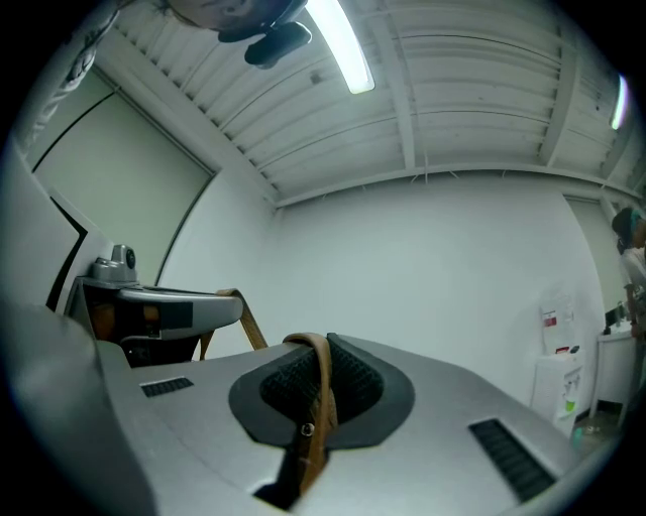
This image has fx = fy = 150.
From the viewpoint of this photo, the spot at (280, 162) is 209 centimetres away.
In terms of distance to the camera, between the spot at (335, 317) and the spot at (275, 263) the larger belongs to the spot at (275, 263).
Seen from the camera, the spot at (185, 225) lies at a depth of 142 centimetres.
Measured from the camera, the spot at (280, 158) is 203 centimetres away.
